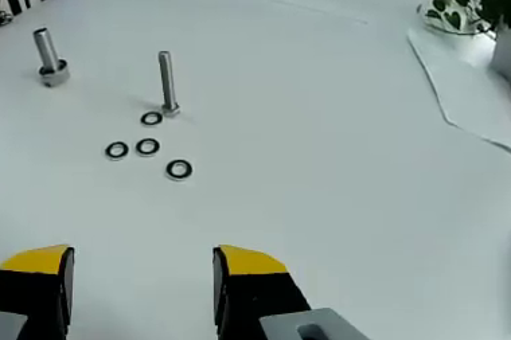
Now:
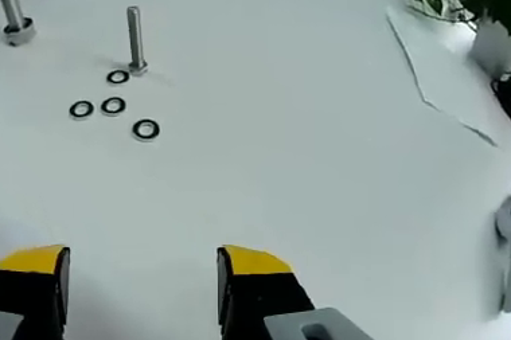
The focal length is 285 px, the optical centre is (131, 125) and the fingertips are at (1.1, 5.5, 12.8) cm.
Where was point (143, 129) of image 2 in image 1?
[176, 169]
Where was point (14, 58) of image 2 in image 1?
[48, 98]
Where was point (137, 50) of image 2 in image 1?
[169, 92]
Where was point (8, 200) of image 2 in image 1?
[43, 234]
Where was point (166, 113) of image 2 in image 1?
[199, 152]
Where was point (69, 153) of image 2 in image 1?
[104, 192]
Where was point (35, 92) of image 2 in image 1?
[70, 132]
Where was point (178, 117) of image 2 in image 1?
[209, 155]
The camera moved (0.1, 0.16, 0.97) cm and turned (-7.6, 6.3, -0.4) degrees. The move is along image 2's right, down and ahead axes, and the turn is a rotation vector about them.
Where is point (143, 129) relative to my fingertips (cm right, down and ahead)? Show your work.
Match in image 1: (176, 169)
Lens distortion: small
With the camera's turn undone = (176, 169) rotated by (7.6, -6.3, 0.4) degrees = (144, 131)
Disparity in y = 131 - 129 = 2 px, too small to triangulate
Depth: about 20.6 cm
Right of the camera = (x - centre x) * depth / focal length = (143 - 131) * 20.6 / 285 = 0.9 cm
Down from the camera = (y - centre y) * depth / focal length = (129 - 125) * 20.6 / 285 = 0.3 cm
From the fingertips = (right, down, depth) - fingertips = (0.9, 0.3, 20.6) - (1.1, 5.5, 12.8) = (-0.2, -5.2, 7.8) cm
Would the fingertips close on that exact spot? no
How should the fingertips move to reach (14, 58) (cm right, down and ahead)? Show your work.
Match in image 1: (48, 98)
Lens distortion: too large to triangulate
Depth: about 28.5 cm
Right of the camera: about -12.8 cm
Down from the camera: about -7.3 cm
From the fingertips = (right, down, depth) - fingertips = (-12.8, -7.3, 28.5) - (1.1, 5.5, 12.8) = (-13.9, -12.8, 15.7) cm
Would the fingertips close on that exact spot? no
